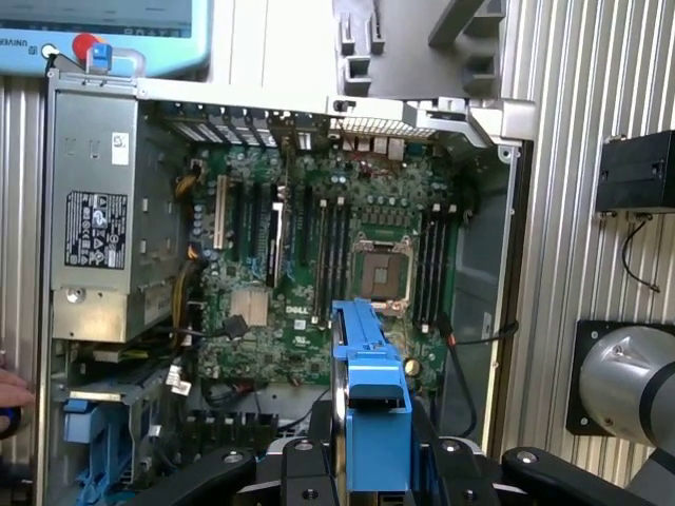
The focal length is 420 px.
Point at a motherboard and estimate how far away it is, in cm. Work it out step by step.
Location: (299, 232)
Opposite edges: (319, 384), (327, 149)
Size in pixels = sqrt((327 - 319)**2 + (384 - 149)**2) = 235 px
Physical size ~ 29.2 cm
Depth = focal length * physical size / size in pixels = 420 * 29.2 / 235 = 52.2 cm
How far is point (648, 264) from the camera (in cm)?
55.2
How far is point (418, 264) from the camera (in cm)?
51.7
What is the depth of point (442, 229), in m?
0.514
